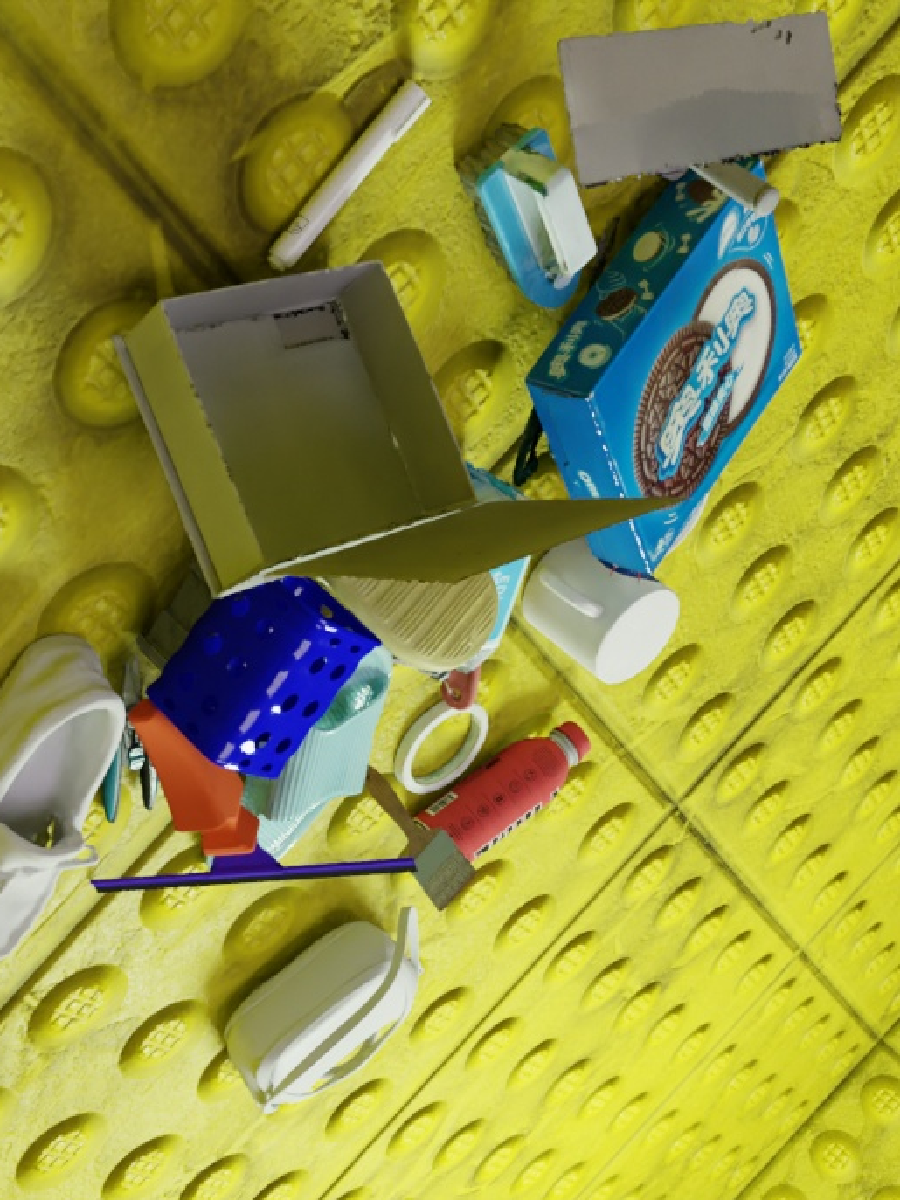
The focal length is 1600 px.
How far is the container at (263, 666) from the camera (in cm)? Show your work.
Edge pixels: (324, 587), (198, 749)
Physical span across the view ≈ 12.9 cm
Span in the image = √((324 − 198)² + (749 − 587)²) = 205 px
Distance = focal length × physical span / span in the image = 1600 × 12.9 / 205 = 100.7 cm
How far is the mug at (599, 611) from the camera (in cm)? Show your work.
Edge pixels: (538, 562), (660, 653)
Physical span across the view ≈ 12.3 cm
Span in the image = √((660 − 538)² + (653 − 562)²) = 152 px
Distance = focal length × physical span / span in the image = 1600 × 12.3 / 152 = 129.5 cm
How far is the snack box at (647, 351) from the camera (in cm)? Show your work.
Edge pixels: (778, 241), (588, 539)
Physical span across the view ≈ 25.3 cm
Span in the image = √((778 − 588)² + (539 − 241)²) = 353 px
Distance = focal length × physical span / span in the image = 1600 × 25.3 / 353 = 114.7 cm
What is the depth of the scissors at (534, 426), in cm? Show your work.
Edge pixels: (616, 217), (520, 488)
Physical span across the view ≈ 20.6 cm
Span in the image = √((616 − 520)² + (488 − 217)²) = 288 px
Distance = focal length × physical span / span in the image = 1600 × 20.6 / 288 = 114.4 cm
